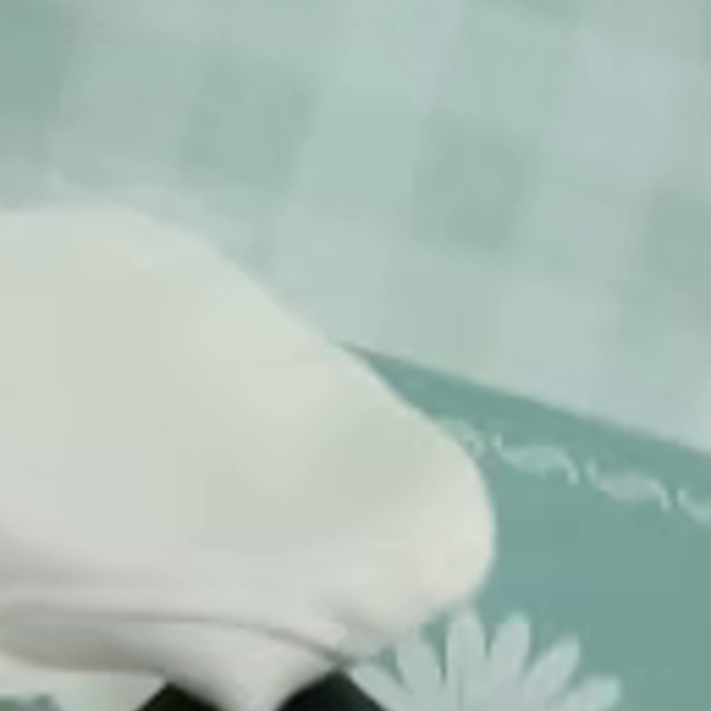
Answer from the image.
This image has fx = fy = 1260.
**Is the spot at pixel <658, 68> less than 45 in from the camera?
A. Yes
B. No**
A

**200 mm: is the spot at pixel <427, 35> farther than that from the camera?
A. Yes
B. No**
A

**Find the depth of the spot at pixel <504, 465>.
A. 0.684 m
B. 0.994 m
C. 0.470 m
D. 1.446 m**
C

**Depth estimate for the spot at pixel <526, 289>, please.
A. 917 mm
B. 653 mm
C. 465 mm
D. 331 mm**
C

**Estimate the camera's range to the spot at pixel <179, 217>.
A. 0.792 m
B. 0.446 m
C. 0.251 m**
B

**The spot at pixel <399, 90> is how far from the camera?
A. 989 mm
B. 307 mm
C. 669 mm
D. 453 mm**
D

